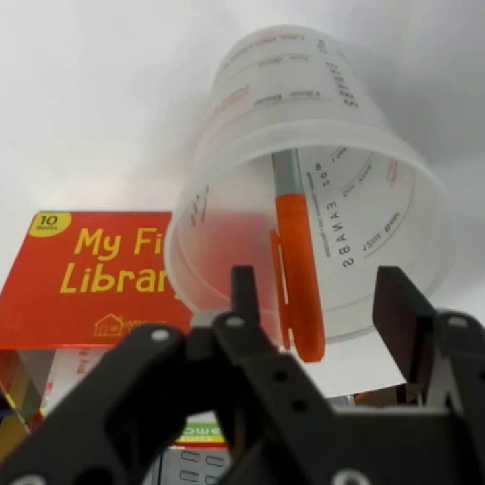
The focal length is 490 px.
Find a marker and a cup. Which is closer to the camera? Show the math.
Marker: at (298, 263), depth: about 18.4 cm
Cup: at (294, 124), depth: about 14.4 cm
Comparison: 14.4 < 18.4
Answer: cup
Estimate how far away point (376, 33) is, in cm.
22.2
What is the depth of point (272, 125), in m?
0.147
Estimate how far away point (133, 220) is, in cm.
28.6
